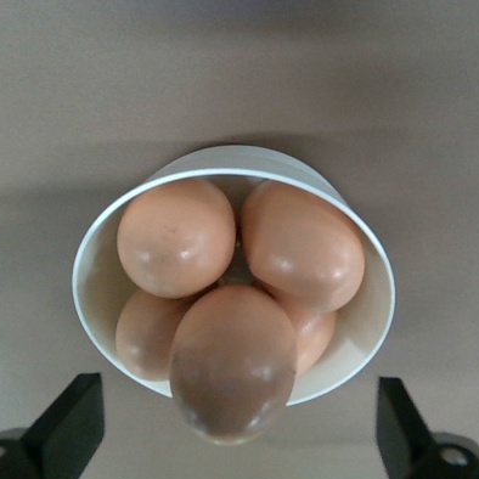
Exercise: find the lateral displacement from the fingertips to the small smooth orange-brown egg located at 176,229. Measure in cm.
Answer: Best guess: 2.1 centimeters left.
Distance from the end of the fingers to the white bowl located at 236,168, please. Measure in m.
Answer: Close to 0.076 meters.
